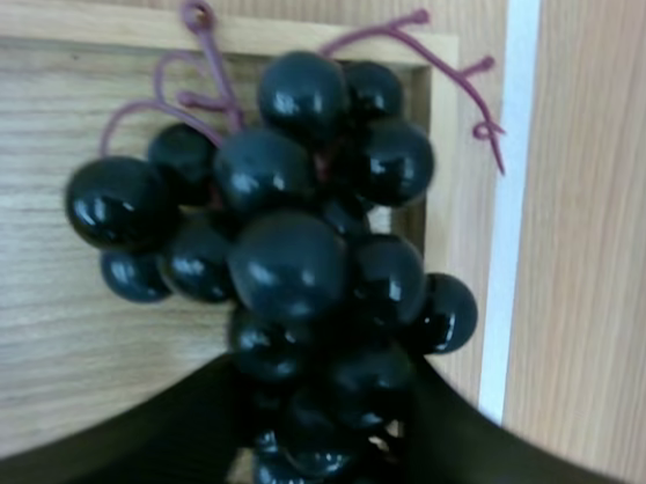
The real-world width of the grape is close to 2.1 cm.
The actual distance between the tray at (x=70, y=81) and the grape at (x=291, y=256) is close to 8.4 cm.
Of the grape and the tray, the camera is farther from the tray.
